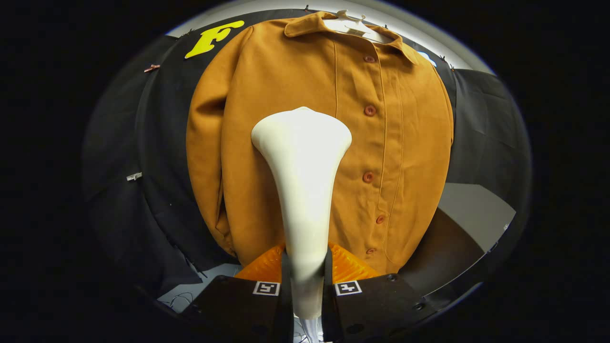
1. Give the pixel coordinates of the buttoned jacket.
360,143
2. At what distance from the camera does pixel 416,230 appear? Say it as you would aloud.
twenty-two centimetres
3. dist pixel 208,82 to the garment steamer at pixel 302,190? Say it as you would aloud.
eighteen centimetres
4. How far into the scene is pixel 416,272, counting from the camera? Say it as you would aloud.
twenty centimetres
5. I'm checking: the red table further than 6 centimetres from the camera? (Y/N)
can't see any red table
